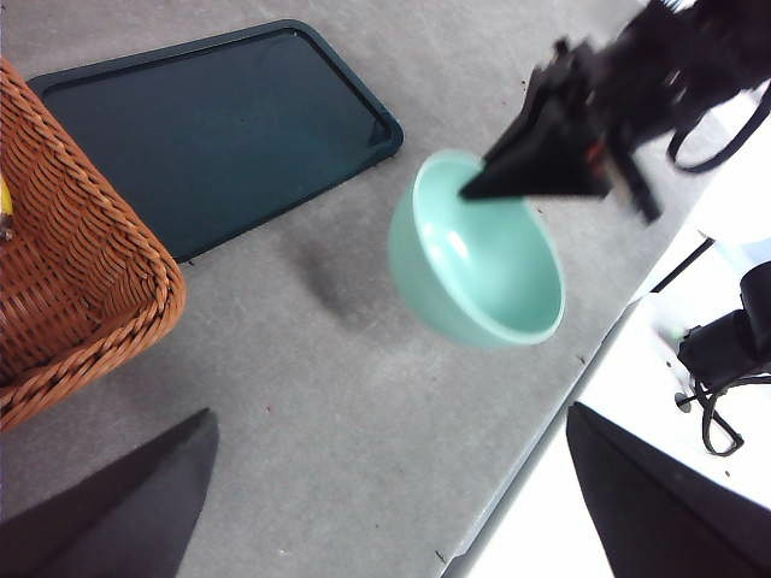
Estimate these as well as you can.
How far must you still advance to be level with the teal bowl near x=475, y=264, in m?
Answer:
0.27 m
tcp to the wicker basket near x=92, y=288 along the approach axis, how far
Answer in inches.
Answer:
7 in
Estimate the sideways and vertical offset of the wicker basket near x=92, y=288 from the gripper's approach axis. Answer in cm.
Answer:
left 17 cm, then down 4 cm
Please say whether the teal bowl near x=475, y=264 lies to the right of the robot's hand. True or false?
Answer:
true
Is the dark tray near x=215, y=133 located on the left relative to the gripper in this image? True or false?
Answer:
true
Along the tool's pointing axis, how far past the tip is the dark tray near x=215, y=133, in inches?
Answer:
13 in
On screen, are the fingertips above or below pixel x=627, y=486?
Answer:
above
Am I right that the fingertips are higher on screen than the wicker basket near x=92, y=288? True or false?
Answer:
false
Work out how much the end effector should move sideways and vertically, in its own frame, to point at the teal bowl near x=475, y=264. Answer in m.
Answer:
right 0.06 m, then down 0.05 m
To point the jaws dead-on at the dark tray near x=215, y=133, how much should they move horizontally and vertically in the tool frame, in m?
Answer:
left 0.14 m, then up 0.04 m
